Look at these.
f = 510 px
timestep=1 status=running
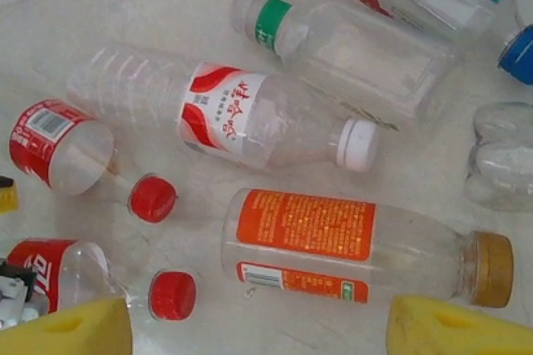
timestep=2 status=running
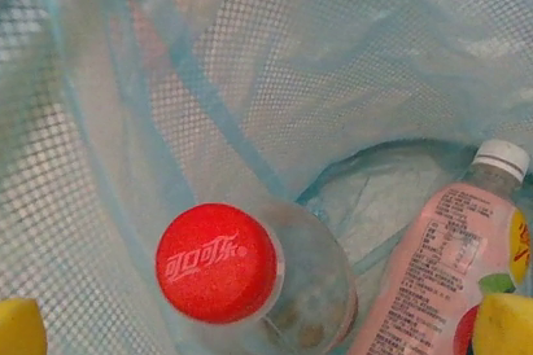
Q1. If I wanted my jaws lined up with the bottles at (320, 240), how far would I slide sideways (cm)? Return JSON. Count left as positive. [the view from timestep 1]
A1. {"left_cm": -3.7}

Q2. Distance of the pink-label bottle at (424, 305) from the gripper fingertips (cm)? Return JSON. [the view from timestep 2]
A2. {"result_cm": 21.5}

